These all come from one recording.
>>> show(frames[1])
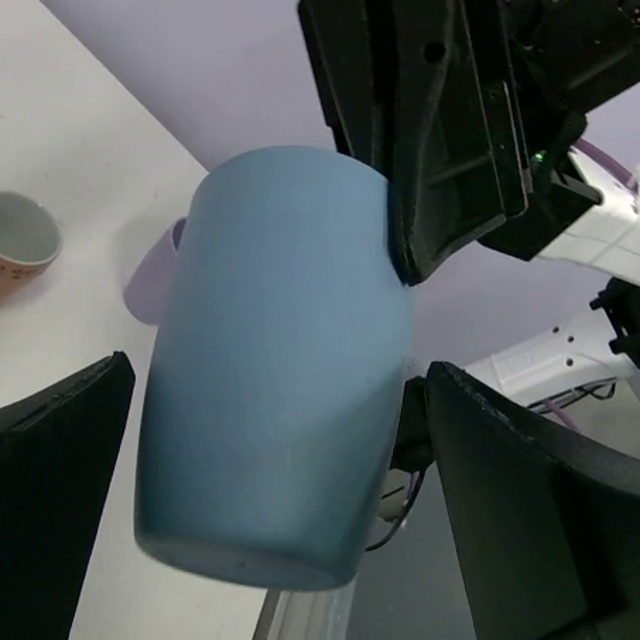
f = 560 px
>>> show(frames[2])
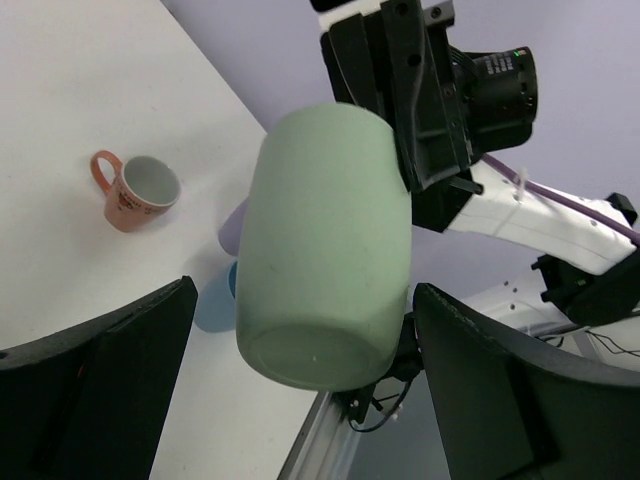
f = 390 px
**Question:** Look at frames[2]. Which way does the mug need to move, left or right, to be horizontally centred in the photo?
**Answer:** right

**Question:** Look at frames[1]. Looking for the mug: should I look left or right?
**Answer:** left

